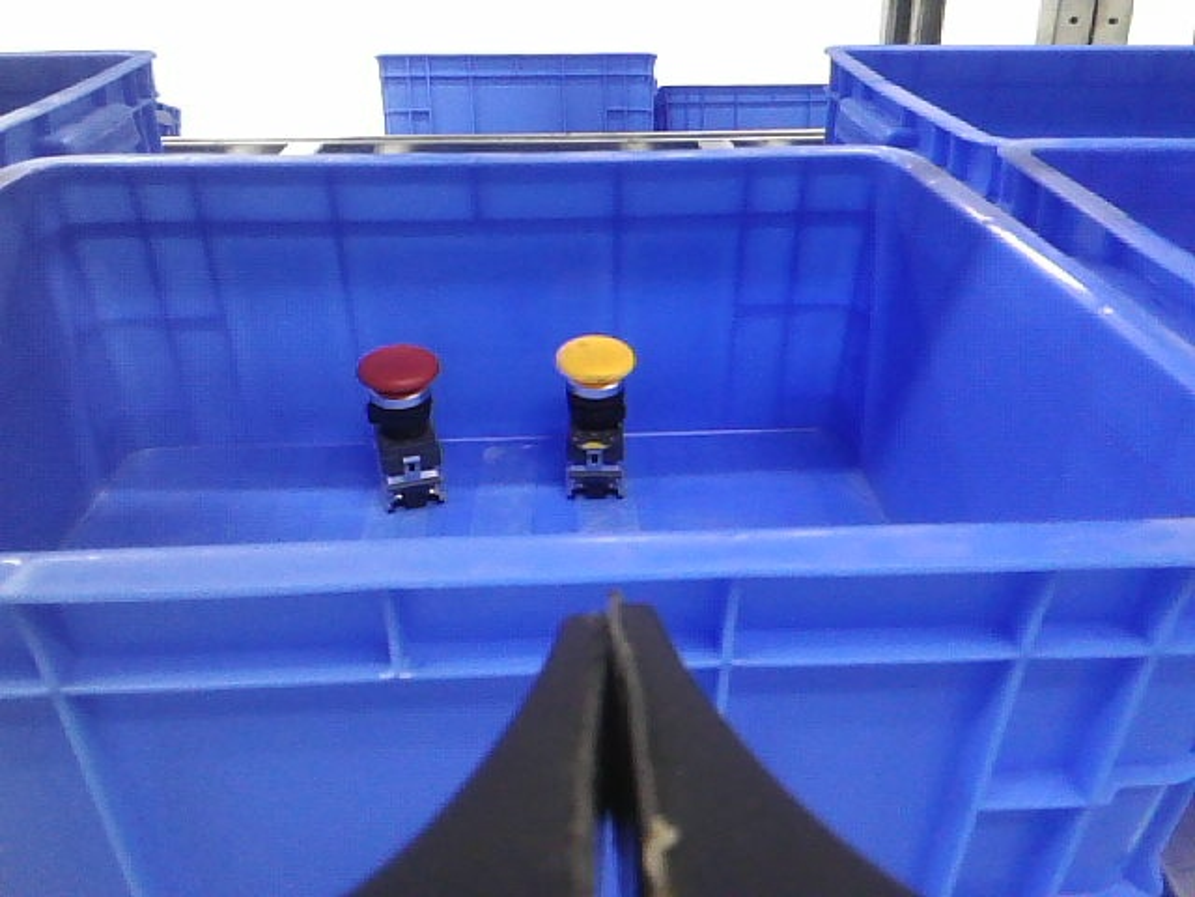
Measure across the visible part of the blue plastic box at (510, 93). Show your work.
Physical size ≈ 29.3 cm
Endpoints: (384, 95), (654, 92)
Apparent size = √((654 − 384)² + (95 − 92)²) = 270 px
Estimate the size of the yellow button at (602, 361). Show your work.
Physical size ≈ 3.4 cm
Endpoints: (557, 361), (633, 361)
Apparent size = 633 − 557 = 76 px
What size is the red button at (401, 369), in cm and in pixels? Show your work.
Physical size ≈ 3.3 cm
Endpoints: (359, 376), (437, 365)
Apparent size = √((437 − 359)² + (376 − 365)²) = 79 px
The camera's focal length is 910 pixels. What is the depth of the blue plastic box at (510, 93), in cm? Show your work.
Distance from the camera = focal length × physical size ÷ apparent size = 910 × 29.3 ÷ 270 = 98.8 cm
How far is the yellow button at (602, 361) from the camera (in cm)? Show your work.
Distance from the camera = focal length × physical size ÷ apparent size = 910 × 3.4 ÷ 76 = 40.7 cm
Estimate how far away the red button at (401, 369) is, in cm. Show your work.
Distance from the camera = focal length × physical size ÷ apparent size = 910 × 3.3 ÷ 79 = 38.0 cm
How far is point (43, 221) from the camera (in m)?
0.385
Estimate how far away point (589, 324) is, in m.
0.437
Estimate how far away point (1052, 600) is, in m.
0.178
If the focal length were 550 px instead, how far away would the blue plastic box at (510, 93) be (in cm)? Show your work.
Distance from the camera = focal length × physical size ÷ apparent size = 550 × 29.3 ÷ 270 = 59.7 cm
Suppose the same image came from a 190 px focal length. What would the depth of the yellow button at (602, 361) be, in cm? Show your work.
Distance from the camera = focal length × physical size ÷ apparent size = 190 × 3.4 ÷ 76 = 8.5 cm
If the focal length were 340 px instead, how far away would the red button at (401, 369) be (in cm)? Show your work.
Distance from the camera = focal length × physical size ÷ apparent size = 340 × 3.3 ÷ 79 = 14.2 cm
